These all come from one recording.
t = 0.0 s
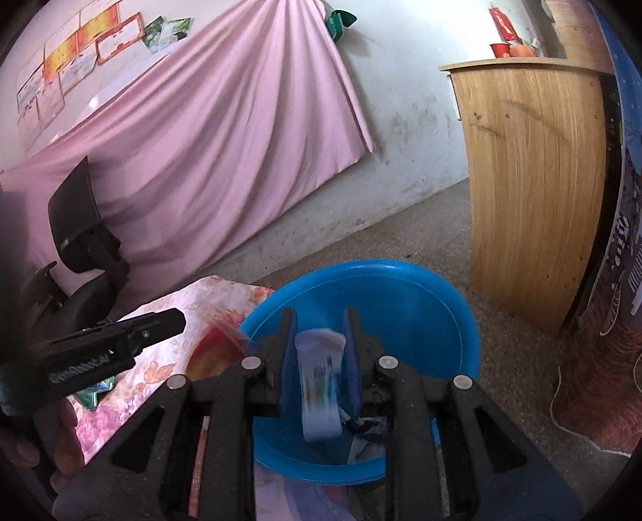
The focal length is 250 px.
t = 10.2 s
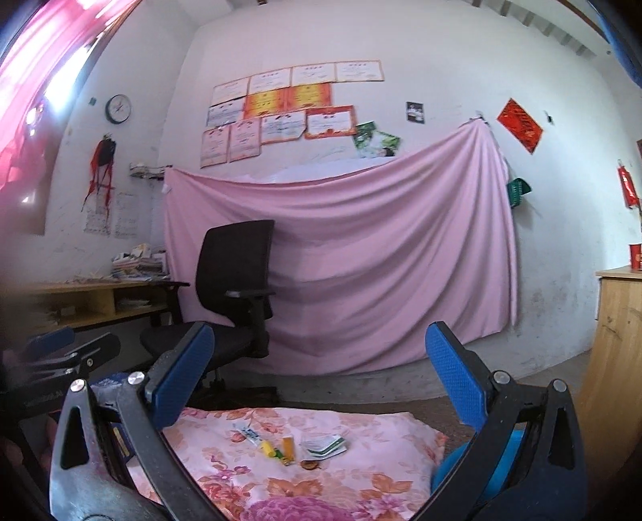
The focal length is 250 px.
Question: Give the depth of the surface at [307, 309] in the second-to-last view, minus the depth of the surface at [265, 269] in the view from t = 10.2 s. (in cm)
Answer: -64.6 cm.

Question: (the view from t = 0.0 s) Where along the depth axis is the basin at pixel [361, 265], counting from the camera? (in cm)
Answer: 31.8 cm.

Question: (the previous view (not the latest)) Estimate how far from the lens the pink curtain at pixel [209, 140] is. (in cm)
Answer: 87.3 cm.

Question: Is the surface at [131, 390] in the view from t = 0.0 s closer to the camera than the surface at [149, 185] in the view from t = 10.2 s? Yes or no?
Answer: Yes.

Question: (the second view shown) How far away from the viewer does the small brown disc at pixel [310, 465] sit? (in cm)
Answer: 25.9 cm.

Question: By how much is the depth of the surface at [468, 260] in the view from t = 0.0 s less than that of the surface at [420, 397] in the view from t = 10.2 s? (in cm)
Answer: 21.1 cm.

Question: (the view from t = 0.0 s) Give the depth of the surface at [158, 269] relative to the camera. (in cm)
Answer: 98.6 cm.

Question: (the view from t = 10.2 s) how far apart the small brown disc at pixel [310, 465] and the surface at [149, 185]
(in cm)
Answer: 172.8 cm.

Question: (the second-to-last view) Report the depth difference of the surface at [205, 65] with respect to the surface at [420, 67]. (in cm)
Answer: -30.3 cm.

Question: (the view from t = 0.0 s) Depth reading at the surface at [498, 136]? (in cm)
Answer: 39.4 cm.

